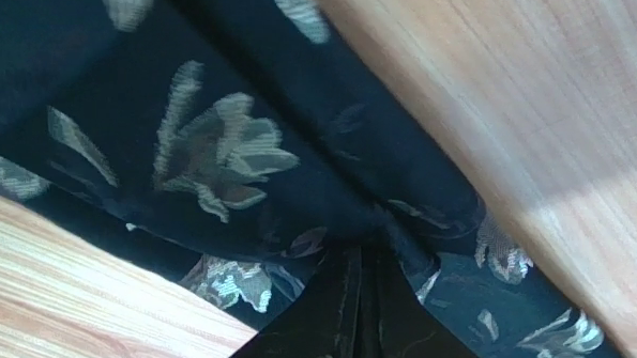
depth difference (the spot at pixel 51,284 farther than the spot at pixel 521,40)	7.5 cm
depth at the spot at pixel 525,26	10.0 cm
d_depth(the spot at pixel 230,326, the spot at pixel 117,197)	6.7 cm
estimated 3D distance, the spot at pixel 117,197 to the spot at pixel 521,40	7.4 cm
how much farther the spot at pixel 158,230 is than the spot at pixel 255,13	3.2 cm
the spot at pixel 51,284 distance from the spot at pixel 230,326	4.7 cm
